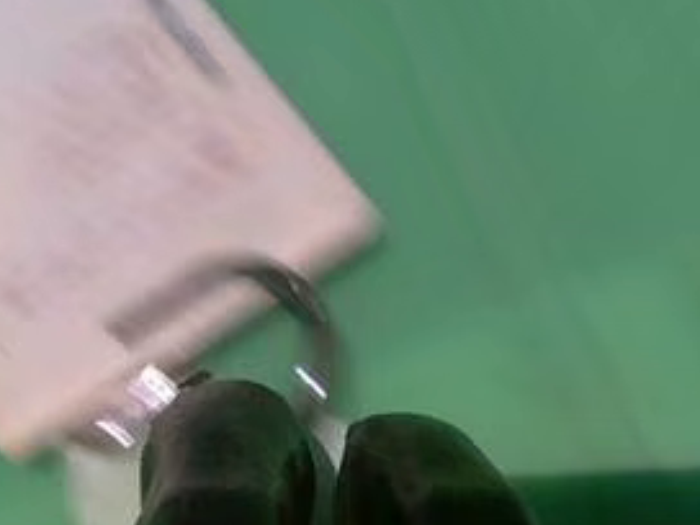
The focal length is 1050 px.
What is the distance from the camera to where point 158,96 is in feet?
0.441

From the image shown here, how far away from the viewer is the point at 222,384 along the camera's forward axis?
0.118 m

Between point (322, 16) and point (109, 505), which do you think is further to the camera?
point (322, 16)

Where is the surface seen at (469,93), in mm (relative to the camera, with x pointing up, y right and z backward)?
(22, 15, -143)

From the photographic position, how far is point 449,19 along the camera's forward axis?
149 millimetres

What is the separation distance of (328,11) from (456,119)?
2.7cm

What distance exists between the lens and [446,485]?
0.080 meters

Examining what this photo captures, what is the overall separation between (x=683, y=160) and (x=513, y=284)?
2.6 cm

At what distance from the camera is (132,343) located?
0.394 feet

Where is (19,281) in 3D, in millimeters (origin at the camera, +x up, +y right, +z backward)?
(-2, -41, -126)

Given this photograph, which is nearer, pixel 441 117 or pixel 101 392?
pixel 101 392

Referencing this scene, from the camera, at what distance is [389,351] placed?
5.06 inches

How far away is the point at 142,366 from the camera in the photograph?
12.0 cm

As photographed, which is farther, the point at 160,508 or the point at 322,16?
the point at 322,16

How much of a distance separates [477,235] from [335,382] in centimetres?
2.6

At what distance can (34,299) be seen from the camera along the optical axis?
125 mm
